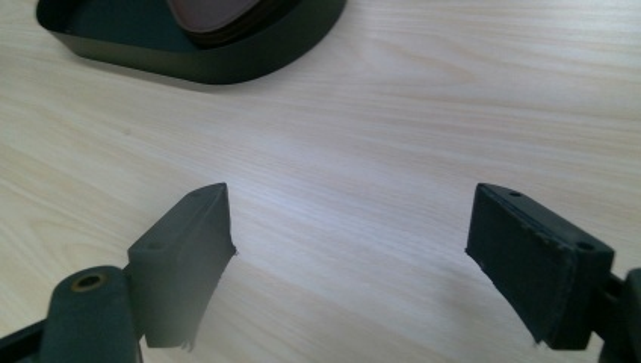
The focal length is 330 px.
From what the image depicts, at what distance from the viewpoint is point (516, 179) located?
14.2 cm

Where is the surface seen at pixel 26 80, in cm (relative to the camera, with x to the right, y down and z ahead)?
(-26.6, -9.2, 29.6)

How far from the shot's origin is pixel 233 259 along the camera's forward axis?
0.16m

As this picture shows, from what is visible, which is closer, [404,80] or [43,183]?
[404,80]

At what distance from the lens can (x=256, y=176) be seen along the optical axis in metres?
0.18

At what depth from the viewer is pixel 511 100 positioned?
15.9 centimetres

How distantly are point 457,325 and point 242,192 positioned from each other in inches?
4.67

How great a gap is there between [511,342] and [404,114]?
4.38 inches

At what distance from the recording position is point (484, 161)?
0.491 ft

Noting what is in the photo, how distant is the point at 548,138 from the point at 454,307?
0.286 ft

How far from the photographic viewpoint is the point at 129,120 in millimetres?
231

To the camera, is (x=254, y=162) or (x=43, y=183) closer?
(x=254, y=162)

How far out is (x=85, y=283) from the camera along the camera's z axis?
0.06 meters

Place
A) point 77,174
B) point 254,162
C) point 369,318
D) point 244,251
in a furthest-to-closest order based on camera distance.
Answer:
1. point 77,174
2. point 254,162
3. point 244,251
4. point 369,318

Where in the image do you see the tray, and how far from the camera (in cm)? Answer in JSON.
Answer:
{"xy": [203, 64], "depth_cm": 20.5}

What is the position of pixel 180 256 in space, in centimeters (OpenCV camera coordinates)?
(-2.9, 1.5, 6.8)

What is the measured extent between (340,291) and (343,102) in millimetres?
103

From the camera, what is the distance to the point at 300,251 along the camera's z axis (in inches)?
6.07
